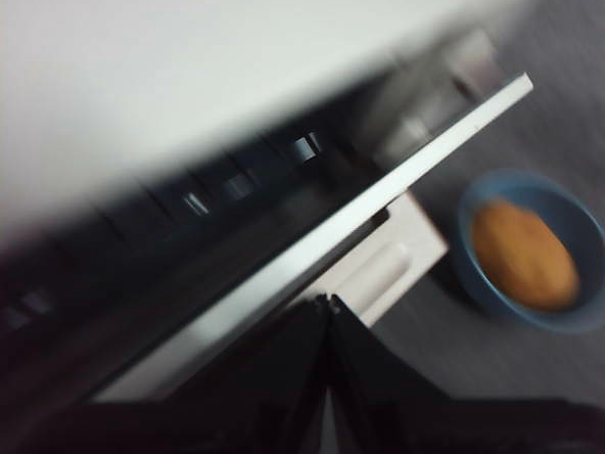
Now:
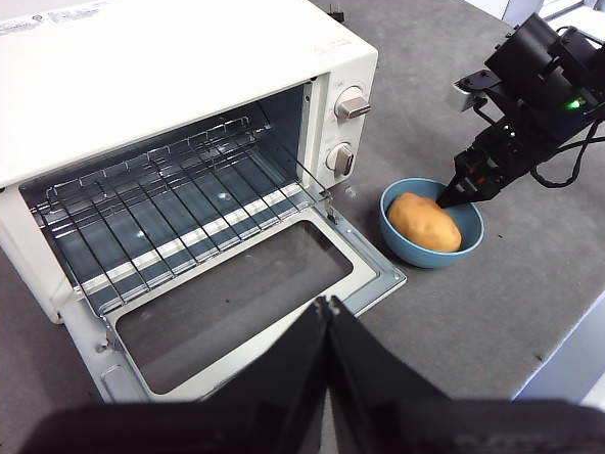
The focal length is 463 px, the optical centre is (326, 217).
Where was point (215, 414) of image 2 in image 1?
on the gripper
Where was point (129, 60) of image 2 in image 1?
out of view
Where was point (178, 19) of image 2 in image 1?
out of view
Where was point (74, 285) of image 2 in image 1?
out of view
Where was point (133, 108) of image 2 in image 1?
[37, 128]
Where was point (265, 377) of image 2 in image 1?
on the gripper
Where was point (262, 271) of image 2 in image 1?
hidden
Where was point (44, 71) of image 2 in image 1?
out of view
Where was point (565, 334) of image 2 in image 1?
out of view
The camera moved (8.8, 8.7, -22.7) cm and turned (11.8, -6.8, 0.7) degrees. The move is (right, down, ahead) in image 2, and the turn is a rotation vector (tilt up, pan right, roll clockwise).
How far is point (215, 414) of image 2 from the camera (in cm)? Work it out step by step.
In image 1: it moves with the camera, so can't triangulate
Depth ≈ 5.5 cm
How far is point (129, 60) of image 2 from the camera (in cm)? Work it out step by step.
In image 1: out of view, so can't triangulate
Depth ≈ 39.9 cm
